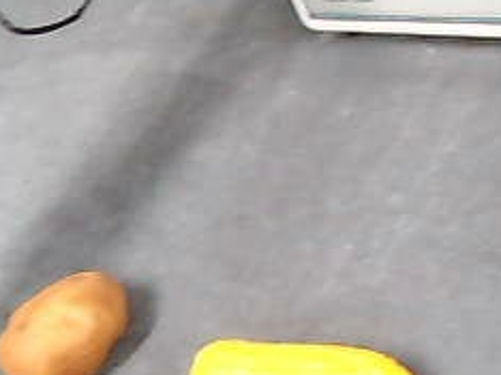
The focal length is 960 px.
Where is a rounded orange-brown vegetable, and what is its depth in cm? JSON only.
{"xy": [61, 335], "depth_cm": 60.7}
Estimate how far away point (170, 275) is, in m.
0.66
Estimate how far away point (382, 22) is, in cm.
66.5
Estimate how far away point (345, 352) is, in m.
0.53
